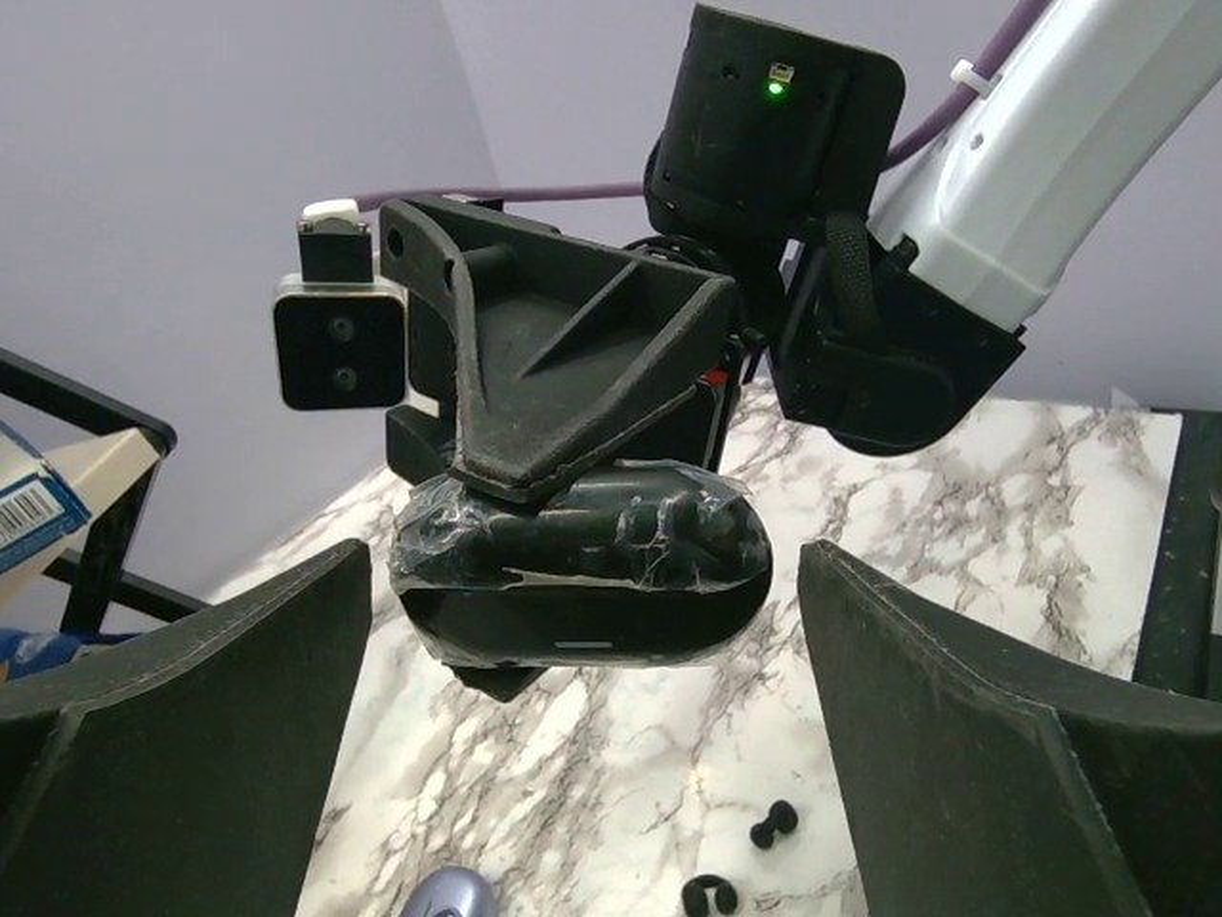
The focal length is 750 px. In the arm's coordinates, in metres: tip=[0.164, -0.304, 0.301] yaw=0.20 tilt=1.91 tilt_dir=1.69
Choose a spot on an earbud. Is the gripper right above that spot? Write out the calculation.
Earbud: pixel (694, 887)
Going straight down, the gripper lands at: (584, 561)
Gap right in the picture: about -0.019 m, after correcting for the viewing angle (in raw pixels, the point is right of the landing spot)
Gap up in the picture: about 0.091 m, after correcting for the viewing angle (in raw pixels, the point is below the landing spot)
Picture right, in the arm's axes = (cos(yaw), sin(yaw)) = (cos(0.20), sin(0.20)) = (0.980, 0.199)
Picture up, in the arm's axes = (-sin(yaw), cos(yaw)) = (-0.199, 0.980)
Move = gap right * picture right + gap up * picture up = -0.019 * (0.980, 0.199) + 0.091 * (-0.199, 0.980) = (-0.037, 0.085) m
New position = tip + move = (0.164, -0.304) + (-0.037, 0.085) = (0.127, -0.219) m
Distance to move = sqrt((-0.037)^2 + 0.085^2) = 0.093 m
Lined up (within 0.02 m)? 0.093 >= 0.02, so no
